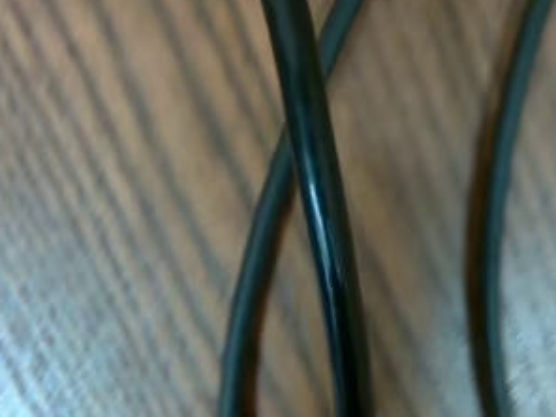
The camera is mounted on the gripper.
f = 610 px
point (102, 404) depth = 4.4 in
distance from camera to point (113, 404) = 4.4 in
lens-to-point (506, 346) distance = 4.2 in
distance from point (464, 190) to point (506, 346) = 1.2 in
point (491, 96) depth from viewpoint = 4.0 in
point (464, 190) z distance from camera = 4.1 in
